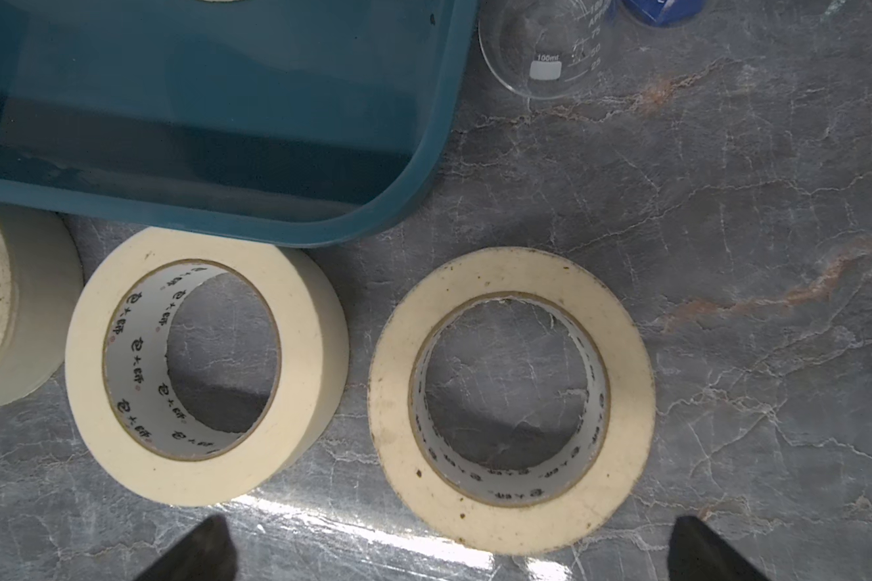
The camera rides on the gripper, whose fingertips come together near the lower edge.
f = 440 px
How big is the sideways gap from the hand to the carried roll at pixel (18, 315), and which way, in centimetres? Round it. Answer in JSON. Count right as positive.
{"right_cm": -20}
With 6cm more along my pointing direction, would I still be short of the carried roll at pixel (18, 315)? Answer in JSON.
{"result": true}
